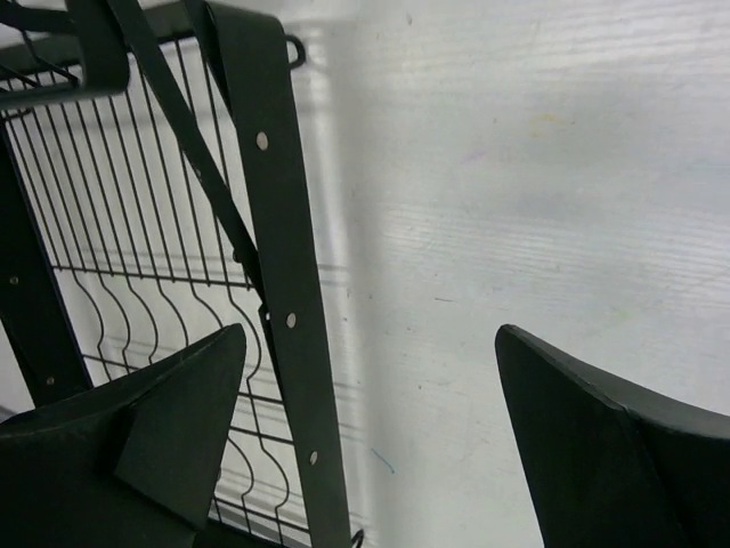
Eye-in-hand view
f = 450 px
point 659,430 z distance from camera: 7cm
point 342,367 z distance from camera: 32cm
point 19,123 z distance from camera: 35cm
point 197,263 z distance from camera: 34cm
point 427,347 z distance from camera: 29cm
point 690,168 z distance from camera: 19cm
